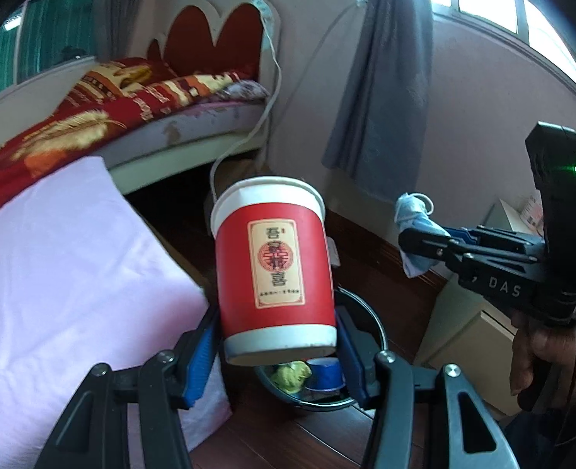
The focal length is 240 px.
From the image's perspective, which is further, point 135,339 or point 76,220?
point 76,220

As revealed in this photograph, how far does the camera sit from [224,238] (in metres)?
0.108

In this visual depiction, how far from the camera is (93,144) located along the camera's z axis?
0.412 m

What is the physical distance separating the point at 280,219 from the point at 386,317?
72.2 cm

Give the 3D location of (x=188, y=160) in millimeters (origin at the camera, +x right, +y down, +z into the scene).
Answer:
(-339, -261, 736)

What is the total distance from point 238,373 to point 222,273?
1.691 ft

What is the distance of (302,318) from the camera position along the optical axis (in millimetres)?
85

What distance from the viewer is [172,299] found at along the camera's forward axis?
0.156 meters

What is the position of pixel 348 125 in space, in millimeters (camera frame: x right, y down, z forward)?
(177, -319, 623)

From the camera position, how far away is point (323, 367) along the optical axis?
39.1 cm

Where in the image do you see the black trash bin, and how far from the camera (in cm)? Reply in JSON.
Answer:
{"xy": [375, 327], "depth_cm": 38.9}

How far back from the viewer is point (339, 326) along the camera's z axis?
96 mm

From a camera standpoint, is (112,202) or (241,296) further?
(112,202)

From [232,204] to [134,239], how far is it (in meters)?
0.149

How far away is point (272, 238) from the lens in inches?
3.91

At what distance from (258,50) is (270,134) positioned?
0.401m

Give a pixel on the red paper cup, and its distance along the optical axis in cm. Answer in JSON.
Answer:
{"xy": [274, 273], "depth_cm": 9.2}

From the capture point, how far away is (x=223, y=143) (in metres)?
0.827

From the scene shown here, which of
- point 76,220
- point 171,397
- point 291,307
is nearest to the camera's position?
point 171,397
